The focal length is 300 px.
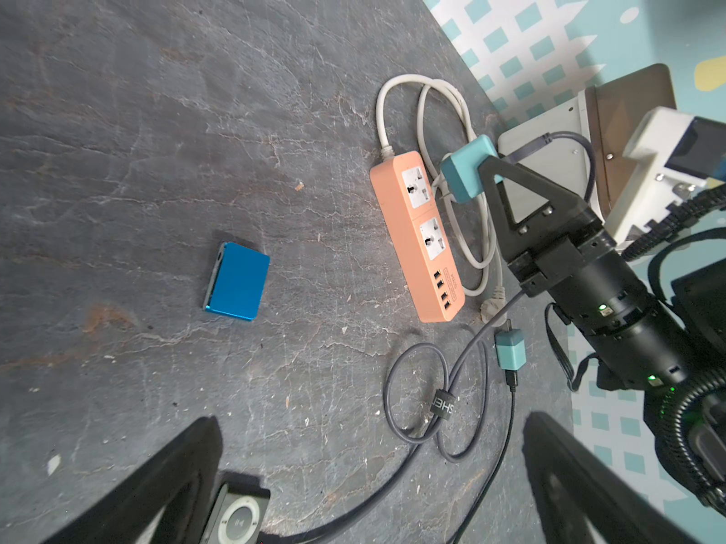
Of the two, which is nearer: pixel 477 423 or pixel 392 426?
pixel 392 426

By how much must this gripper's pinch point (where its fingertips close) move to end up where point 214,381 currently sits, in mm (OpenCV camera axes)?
(-86, 10, 81)

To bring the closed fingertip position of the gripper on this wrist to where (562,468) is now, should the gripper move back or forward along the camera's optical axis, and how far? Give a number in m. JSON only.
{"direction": "back", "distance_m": 0.024}

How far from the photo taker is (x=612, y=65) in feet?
1.618

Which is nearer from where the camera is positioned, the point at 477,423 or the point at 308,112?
the point at 308,112

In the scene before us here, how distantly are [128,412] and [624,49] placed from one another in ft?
2.406

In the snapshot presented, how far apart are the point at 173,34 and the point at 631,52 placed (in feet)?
2.122

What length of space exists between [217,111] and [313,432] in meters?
0.211

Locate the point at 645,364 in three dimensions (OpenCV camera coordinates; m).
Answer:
(0.209, 0.064, 0.222)

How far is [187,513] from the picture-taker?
0.086 m

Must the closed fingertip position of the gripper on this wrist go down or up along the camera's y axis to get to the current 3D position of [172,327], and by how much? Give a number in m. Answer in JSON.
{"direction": "up", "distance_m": 0.021}

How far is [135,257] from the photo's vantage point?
0.157m

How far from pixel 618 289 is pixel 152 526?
0.302 m

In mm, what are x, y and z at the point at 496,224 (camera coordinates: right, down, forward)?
(113, -38, 254)

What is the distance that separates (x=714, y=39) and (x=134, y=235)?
0.765 meters

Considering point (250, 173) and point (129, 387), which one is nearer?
point (129, 387)

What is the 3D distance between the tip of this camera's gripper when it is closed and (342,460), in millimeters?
159

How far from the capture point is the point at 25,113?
0.135m

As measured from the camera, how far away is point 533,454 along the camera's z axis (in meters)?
0.087

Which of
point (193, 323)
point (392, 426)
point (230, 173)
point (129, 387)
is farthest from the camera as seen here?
point (392, 426)

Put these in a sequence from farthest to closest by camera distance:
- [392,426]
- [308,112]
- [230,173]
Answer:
1. [392,426]
2. [308,112]
3. [230,173]

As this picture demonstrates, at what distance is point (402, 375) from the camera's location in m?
0.285

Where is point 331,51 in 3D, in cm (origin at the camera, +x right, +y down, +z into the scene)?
(-2.8, -18.6, 27.0)

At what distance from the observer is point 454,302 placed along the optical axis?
12.14 inches

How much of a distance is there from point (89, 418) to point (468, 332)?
35.0 centimetres

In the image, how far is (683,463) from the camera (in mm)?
213

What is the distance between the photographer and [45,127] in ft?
0.457
